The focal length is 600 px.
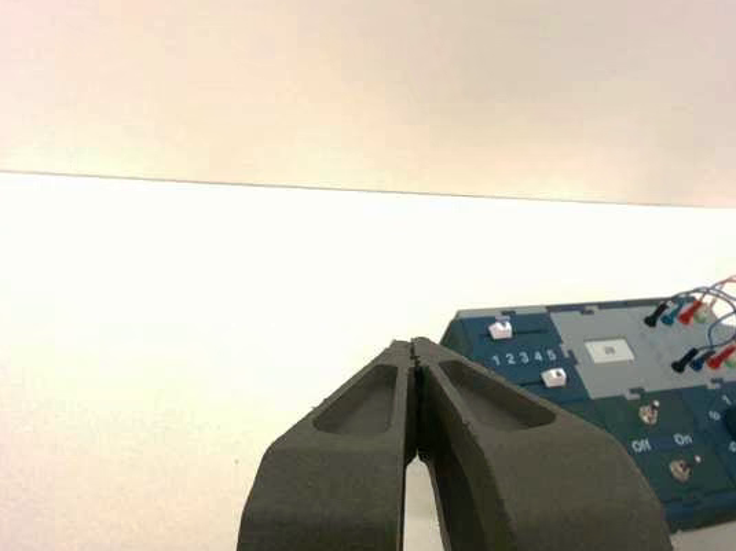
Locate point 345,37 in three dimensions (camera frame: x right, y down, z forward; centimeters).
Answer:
(-2.4, -25.7, 63.4)

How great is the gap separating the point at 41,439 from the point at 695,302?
65.7 cm

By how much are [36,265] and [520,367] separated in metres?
0.498

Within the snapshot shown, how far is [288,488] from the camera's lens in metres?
0.074

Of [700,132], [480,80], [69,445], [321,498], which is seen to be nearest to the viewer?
[321,498]

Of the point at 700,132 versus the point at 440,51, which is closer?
the point at 440,51

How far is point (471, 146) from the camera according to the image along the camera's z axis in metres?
0.771

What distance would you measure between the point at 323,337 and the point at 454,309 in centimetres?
16.2

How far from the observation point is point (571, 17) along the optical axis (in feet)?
2.155

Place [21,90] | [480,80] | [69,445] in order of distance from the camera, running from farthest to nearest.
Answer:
[480,80], [21,90], [69,445]

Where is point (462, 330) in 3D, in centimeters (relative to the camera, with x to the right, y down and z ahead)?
(9.0, 5.2, 56.8)

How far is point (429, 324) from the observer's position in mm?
675

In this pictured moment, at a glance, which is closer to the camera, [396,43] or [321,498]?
[321,498]

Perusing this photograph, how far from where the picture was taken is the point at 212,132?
27.41 inches

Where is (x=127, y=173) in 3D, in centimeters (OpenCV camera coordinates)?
(-29.1, -12.4, 71.9)

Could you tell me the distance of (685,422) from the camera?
0.550m

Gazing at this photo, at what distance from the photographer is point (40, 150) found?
678 millimetres

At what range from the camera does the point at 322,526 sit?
0.230 feet

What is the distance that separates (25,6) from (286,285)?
37.4cm

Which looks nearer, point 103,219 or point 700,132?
point 103,219

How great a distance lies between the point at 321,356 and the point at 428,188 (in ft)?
1.026

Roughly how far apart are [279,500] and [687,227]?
3.191 feet

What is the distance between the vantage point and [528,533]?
7.0 cm
